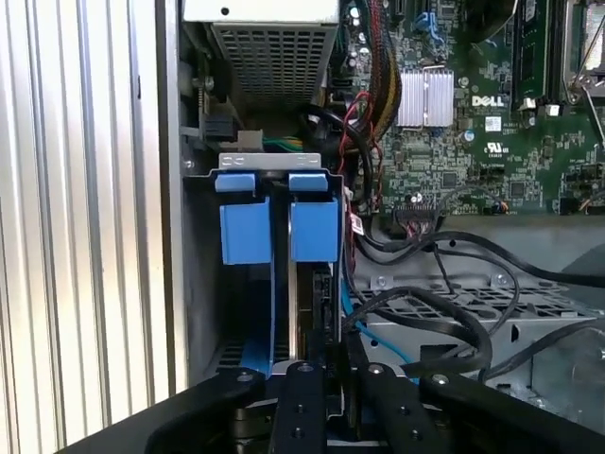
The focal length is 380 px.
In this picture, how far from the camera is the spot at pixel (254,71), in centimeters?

20.1

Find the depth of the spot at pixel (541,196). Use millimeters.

311

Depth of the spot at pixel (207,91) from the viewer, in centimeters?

17.8

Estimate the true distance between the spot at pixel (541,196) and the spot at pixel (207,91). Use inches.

11.1

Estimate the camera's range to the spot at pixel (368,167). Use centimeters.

23.8

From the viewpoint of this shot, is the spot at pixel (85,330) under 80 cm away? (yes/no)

yes

